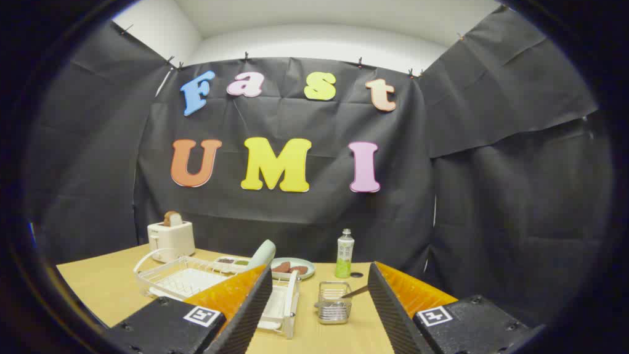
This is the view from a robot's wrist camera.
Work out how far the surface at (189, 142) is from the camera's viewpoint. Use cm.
95.6
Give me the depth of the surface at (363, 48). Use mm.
1205
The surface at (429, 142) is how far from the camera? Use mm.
1042
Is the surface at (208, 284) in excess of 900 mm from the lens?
No
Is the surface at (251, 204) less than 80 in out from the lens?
Yes
